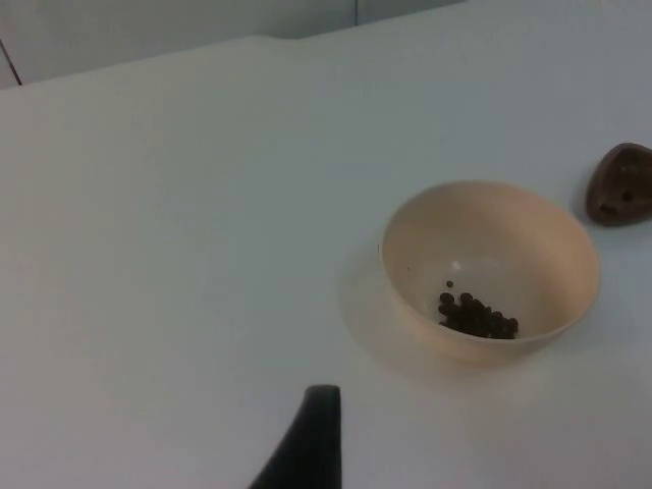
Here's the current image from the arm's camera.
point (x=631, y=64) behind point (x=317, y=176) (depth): 4.1 inches.
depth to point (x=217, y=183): 22.9 inches.
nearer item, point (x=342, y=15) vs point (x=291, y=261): Point (x=291, y=261).
